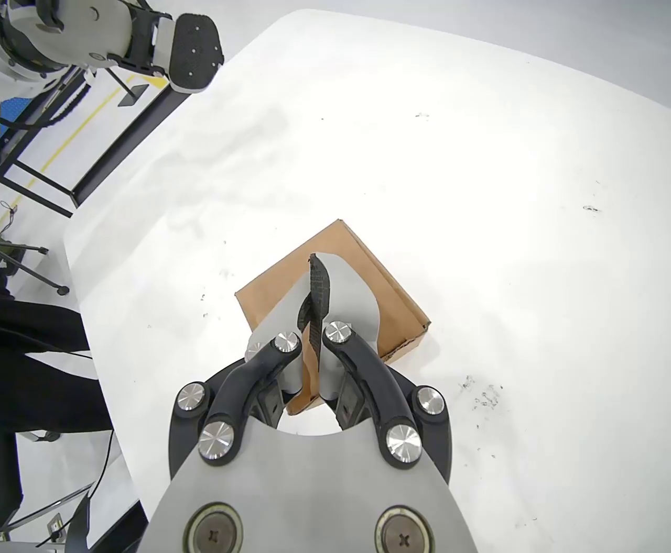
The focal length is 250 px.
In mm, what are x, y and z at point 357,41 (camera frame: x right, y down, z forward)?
(48, -325, 339)

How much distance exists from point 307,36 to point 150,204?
0.355m

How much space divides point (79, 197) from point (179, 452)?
1.457 metres

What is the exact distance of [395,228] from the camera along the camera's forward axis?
22.6cm

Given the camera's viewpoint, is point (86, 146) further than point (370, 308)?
Yes

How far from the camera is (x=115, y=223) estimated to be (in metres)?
0.363

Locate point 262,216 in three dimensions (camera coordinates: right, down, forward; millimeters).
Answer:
(-67, -60, 279)

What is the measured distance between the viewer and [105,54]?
7.00 inches

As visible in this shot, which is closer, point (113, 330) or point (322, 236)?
point (322, 236)

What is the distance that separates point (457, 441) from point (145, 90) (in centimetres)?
300.4

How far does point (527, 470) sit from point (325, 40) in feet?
1.746

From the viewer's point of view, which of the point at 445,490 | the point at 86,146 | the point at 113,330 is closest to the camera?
the point at 445,490

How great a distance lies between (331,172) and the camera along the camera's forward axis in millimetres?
271

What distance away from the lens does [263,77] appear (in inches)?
14.73

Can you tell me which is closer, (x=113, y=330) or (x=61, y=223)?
(x=113, y=330)

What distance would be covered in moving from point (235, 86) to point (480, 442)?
524 mm

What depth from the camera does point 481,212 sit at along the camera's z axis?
20.6 centimetres

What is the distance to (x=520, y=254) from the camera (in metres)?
0.186

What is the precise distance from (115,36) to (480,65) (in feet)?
1.138

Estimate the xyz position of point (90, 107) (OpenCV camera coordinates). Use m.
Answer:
(-2.323, -1.649, 2.379)

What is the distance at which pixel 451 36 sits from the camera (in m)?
0.289

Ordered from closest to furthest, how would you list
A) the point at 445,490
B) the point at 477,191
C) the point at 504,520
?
the point at 445,490, the point at 504,520, the point at 477,191

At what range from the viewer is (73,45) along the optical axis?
0.161 meters
